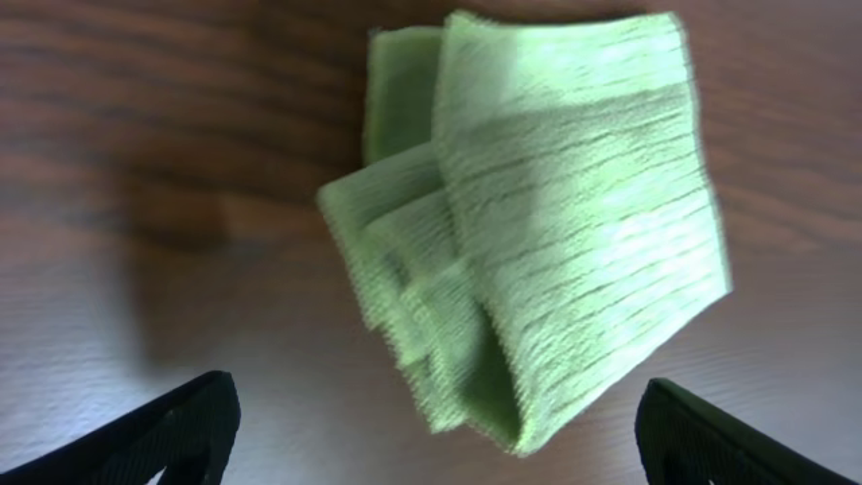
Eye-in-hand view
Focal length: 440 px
sideways move to the cloth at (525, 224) (centimeters; count left as positive): -2.8
distance camera to the cloth (centimeters): 13.1
